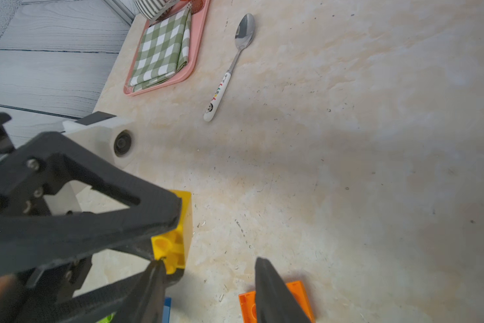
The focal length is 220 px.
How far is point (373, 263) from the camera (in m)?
0.18
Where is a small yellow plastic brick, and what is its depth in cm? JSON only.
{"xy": [170, 244], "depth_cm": 9.3}
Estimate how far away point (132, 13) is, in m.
0.71
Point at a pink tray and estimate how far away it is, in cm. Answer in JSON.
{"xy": [198, 18], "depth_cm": 46.1}
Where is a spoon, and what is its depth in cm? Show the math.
Location: (244, 36)
Endpoints: (211, 119), (252, 14)
Size in pixels = √((252 − 211)² + (119 − 14)²) = 113 px
Actual size ≈ 17.1 cm
Distance = focal length × actual size ÷ size in pixels = 220 × 17.1 ÷ 113 = 33.3 cm
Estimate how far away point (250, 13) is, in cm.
35.5
